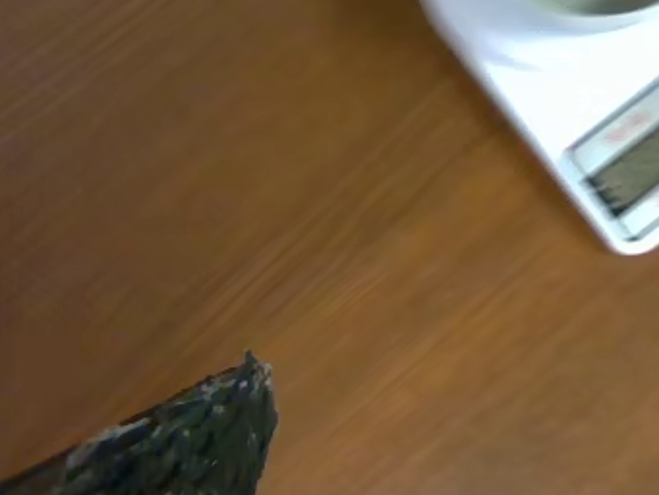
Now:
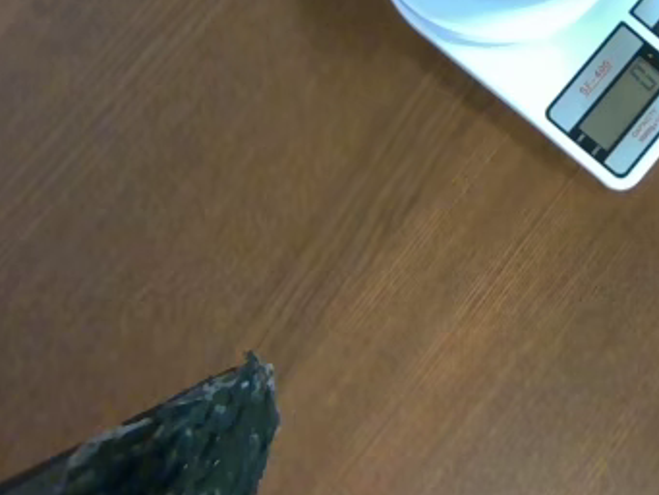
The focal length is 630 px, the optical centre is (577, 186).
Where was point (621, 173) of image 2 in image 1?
[632, 235]
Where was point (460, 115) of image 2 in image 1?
[473, 131]
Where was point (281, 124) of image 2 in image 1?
[279, 97]
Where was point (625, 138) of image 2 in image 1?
[643, 199]
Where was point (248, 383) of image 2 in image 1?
on the gripper
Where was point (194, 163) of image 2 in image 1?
[177, 118]
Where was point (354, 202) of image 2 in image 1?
[338, 199]
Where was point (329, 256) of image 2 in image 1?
[298, 252]
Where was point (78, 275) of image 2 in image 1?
[27, 211]
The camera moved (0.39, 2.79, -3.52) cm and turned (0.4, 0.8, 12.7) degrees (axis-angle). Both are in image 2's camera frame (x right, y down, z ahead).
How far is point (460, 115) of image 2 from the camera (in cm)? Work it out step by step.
In image 1: (473, 131)
Lens distortion: small
Corrected for the turn = (473, 131) rotated by (-0.4, -0.8, -12.7) degrees = (455, 160)
Disparity in y = 160 − 115 = 45 px
Pixels from centre = 160 − 186 = -26 px
Depth = (focal length × move down − pixels from centre × move ahead) / disparity = (630 × 2.79 − (-26) × (-3.52)) / 45 = (1757.7 − 91.52) / 45 = 1666.18 / 45 = 37.0 cm
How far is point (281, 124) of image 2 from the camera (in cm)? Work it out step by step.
In image 1: (279, 97)
Lens distortion: small
Corrected for the turn = (279, 97) rotated by (-0.4, -0.8, -12.7) degrees = (256, 170)
Disparity in y = 170 − 124 = 46 px
Pixels from centre = 170 − 186 = -16 px
Depth = (focal length × move down − pixels from centre × move ahead) / disparity = (630 × 2.79 − (-16) × (-3.52)) / 46 = (1757.7 − 56.32) / 46 = 1701.38 / 46 = 37.0 cm
